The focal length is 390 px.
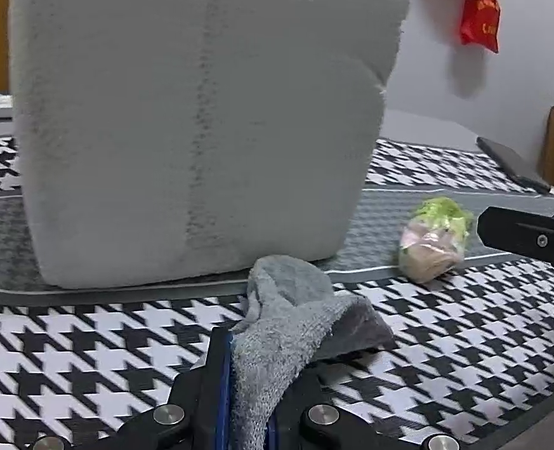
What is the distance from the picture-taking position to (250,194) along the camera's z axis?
0.188m

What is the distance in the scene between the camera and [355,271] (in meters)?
0.244

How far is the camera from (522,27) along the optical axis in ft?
4.834

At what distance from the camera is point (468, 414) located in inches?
6.32

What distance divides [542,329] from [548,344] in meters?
0.016

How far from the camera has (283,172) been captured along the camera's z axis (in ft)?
0.621

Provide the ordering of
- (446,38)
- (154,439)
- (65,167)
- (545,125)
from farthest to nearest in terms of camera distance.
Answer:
(545,125) → (446,38) → (65,167) → (154,439)

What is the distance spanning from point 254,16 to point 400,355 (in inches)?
6.82

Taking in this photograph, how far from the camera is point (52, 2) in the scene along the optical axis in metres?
0.104

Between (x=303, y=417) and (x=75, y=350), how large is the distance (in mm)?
123

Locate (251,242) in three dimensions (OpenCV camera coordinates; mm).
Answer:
(-13, 9, 206)

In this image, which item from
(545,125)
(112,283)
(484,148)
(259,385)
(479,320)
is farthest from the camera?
(545,125)

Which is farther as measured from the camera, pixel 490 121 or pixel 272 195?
pixel 490 121

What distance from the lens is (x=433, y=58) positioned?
56.94 inches

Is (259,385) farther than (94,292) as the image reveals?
No

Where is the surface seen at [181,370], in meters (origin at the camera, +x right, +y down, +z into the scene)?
(-0.041, 0.064, 0.158)

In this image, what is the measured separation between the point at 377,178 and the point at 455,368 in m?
0.228

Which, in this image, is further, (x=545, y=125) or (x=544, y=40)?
(x=545, y=125)

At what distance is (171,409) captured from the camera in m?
0.078

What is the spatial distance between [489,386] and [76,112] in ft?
0.778

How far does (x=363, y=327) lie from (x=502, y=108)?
6.665 feet

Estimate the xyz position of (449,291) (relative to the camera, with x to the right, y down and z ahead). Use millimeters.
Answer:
(117, 43, 242)

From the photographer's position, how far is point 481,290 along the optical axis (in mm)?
251
